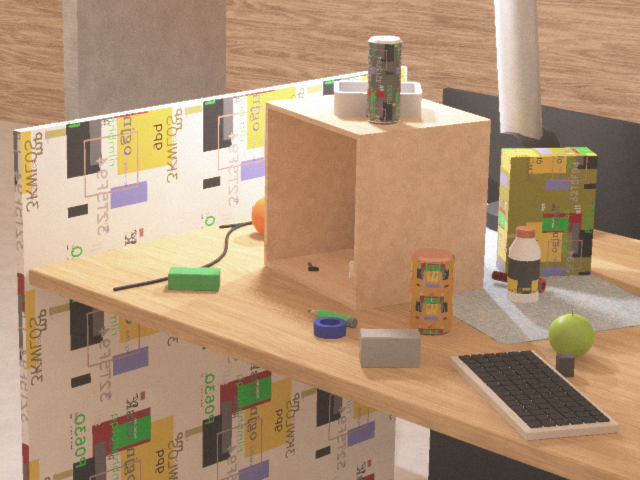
What's the z-distance of the bottle located at (524, 267) from the camera?

2.86 meters

What's the z-distance of the block located at (194, 279) from the camera?

2.91 meters

What's the z-distance of the keyboard located at (533, 395) from the camera?

2.42 meters

What's the z-distance of the spot at pixel (501, 395) from the camera?

2.42 meters

What's the z-distance of the spot at pixel (568, 450) from the camera?

2.28 meters

What's the z-distance of the can located at (432, 291) from the camera?

2.69 meters

